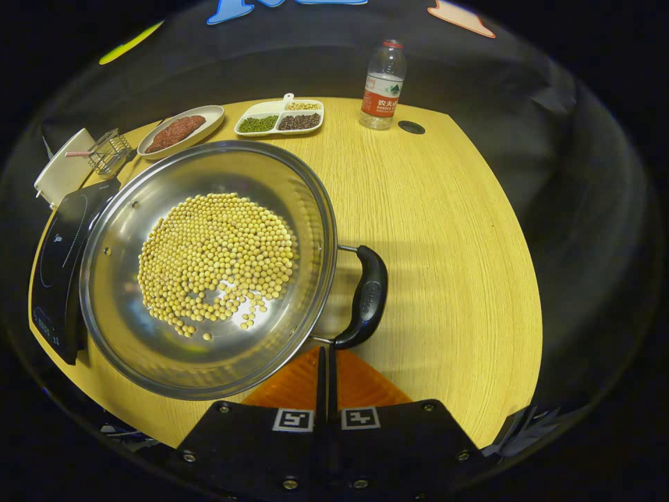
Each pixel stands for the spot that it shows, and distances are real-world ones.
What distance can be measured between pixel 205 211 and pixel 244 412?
23.6cm

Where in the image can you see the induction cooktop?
(58, 251)

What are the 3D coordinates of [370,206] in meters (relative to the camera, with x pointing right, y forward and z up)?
(0.043, 0.258, 0.060)

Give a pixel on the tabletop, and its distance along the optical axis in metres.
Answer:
(447, 230), 0.247 metres

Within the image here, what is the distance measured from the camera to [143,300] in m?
0.170

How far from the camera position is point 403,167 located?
0.298m

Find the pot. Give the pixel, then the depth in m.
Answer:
(208, 268), 0.195 m

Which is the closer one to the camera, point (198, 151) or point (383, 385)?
point (383, 385)

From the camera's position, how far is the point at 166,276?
18.7 cm

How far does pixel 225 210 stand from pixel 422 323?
0.808ft

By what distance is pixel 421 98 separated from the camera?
395 millimetres

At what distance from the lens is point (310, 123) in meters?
0.329

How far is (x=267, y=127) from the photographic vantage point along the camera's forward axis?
326 millimetres

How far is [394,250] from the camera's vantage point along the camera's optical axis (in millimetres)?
230

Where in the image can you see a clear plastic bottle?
(382, 84)

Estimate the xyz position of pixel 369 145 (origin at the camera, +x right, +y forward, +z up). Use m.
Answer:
(0.059, 0.322, 0.193)

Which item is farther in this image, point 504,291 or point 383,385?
point 504,291

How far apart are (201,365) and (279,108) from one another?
497mm

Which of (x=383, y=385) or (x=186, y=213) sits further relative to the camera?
(x=186, y=213)

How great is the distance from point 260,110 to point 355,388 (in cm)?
51.3

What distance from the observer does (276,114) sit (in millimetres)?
350
